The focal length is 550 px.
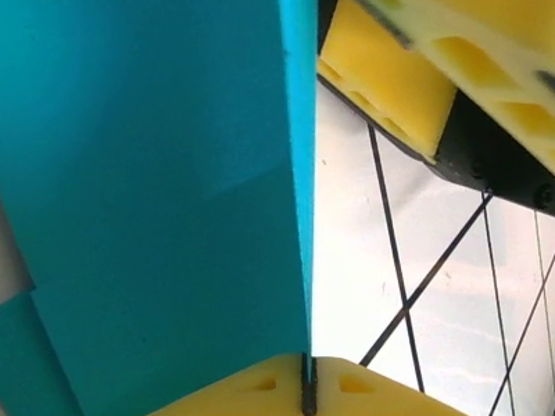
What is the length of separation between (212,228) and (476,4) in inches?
1.75

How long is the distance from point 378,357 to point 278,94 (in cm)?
13.2

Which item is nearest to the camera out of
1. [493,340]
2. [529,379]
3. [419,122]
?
[419,122]

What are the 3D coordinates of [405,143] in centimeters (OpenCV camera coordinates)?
(3.4, -1.7, 14.3)

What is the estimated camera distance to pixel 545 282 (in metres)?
0.380

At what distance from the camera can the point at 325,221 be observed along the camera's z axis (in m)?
0.155

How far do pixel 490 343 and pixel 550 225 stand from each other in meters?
0.161

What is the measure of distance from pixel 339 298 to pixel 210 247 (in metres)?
0.090

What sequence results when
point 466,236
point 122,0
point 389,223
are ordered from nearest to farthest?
point 122,0, point 389,223, point 466,236

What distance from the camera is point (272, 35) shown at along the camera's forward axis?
6.6cm

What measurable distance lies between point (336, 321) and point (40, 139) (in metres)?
0.106

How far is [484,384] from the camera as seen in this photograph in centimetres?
26.8

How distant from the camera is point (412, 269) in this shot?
20.3cm

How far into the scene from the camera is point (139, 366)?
90 mm

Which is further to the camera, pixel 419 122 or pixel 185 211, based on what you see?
pixel 419 122

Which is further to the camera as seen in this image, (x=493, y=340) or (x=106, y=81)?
(x=493, y=340)

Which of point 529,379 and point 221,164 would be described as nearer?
point 221,164

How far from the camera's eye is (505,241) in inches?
11.86

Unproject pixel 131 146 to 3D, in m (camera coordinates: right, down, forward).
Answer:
(-0.020, -0.008, 0.074)

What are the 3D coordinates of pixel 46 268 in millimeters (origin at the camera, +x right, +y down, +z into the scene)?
(-34, 9, 84)

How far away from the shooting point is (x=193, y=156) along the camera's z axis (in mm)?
73

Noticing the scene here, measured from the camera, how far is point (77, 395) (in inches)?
3.65
